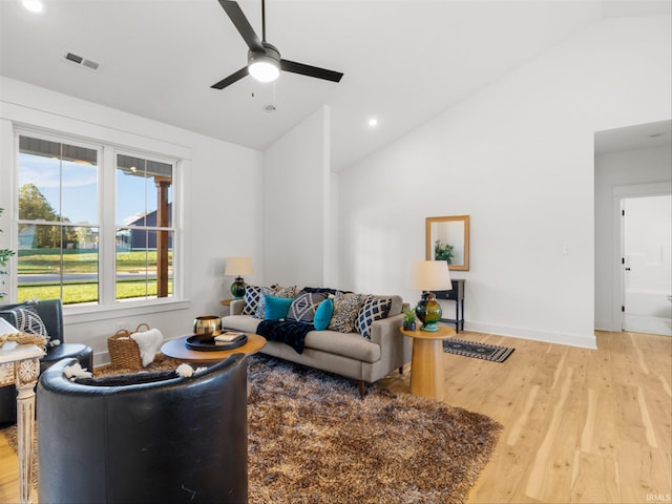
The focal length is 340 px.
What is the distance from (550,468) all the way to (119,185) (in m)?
4.83

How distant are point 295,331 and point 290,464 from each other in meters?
1.41

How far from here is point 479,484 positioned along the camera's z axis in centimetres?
184

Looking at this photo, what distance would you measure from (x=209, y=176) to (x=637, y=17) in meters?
5.74

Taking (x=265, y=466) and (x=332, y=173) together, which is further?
(x=332, y=173)

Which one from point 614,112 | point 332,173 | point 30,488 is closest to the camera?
point 30,488

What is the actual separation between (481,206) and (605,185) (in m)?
1.97

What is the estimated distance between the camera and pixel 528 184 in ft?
15.8

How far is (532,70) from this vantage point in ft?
15.6

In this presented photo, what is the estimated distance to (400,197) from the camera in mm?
6039

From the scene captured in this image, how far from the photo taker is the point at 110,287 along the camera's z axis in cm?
392

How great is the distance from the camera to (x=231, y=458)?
99cm

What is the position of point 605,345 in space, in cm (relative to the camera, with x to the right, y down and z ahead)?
(356, 124, 447)

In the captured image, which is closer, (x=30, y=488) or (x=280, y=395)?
(x=30, y=488)

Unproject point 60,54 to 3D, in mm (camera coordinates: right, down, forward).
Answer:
(-2445, -1756, 2998)

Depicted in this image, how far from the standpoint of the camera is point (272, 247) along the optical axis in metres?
5.33

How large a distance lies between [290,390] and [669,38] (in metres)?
5.72

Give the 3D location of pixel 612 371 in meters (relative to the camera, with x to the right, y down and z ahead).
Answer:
(2.90, 1.25, 3.55)

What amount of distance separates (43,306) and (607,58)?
6750mm

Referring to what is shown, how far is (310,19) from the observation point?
10.6 ft

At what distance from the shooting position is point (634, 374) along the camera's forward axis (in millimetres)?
3453

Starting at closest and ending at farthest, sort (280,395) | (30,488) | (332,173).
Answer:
(30,488), (280,395), (332,173)
